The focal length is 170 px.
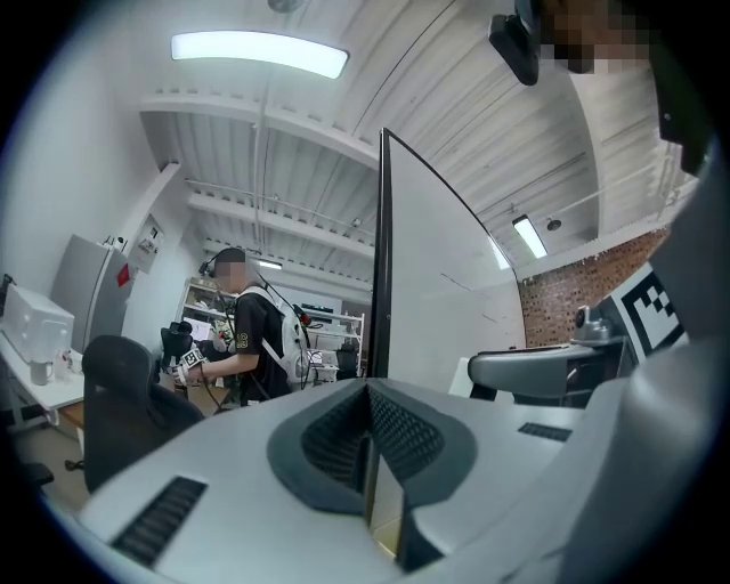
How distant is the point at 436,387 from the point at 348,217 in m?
2.622

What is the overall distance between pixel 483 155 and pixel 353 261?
307.4 centimetres

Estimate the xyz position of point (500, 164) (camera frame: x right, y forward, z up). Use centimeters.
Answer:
(148.1, 135.2, 137.4)

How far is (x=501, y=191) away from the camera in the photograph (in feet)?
5.456

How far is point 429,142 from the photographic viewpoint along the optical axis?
4.321 ft

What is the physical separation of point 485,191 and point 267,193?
9.467ft

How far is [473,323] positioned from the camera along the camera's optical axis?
13.41 inches

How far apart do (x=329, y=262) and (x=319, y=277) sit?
0.550 m

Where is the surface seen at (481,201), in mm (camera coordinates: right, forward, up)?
(1555, 1894, 1180)

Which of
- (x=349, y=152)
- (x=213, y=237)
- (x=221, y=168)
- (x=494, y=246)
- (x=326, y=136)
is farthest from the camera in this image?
(x=213, y=237)

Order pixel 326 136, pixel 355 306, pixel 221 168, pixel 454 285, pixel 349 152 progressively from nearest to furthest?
pixel 454 285
pixel 326 136
pixel 349 152
pixel 221 168
pixel 355 306

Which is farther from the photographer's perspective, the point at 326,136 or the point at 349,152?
the point at 349,152

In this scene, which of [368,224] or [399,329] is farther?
[368,224]

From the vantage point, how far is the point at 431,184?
15.66 inches

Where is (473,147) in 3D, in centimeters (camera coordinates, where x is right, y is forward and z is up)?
(109.1, 126.5, 142.9)

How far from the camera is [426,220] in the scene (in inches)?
12.30

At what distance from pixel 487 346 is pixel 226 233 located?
429.2cm

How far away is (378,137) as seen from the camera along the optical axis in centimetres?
134.3

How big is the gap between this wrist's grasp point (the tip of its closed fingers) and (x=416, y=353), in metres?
0.121

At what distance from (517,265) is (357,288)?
3.910 m

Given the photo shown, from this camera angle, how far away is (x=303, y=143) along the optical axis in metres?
1.393

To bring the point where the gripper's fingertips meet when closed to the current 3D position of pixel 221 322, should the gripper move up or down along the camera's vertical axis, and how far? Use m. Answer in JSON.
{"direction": "down", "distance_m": 0.309}

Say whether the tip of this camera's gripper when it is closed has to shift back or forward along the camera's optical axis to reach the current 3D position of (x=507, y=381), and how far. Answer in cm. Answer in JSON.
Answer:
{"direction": "back", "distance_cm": 2.2}

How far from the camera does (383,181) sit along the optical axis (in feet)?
0.854

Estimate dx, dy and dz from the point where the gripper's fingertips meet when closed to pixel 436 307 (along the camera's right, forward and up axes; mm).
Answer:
(105, 151, 25)

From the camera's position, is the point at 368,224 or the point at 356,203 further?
the point at 368,224

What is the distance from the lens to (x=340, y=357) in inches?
148.60
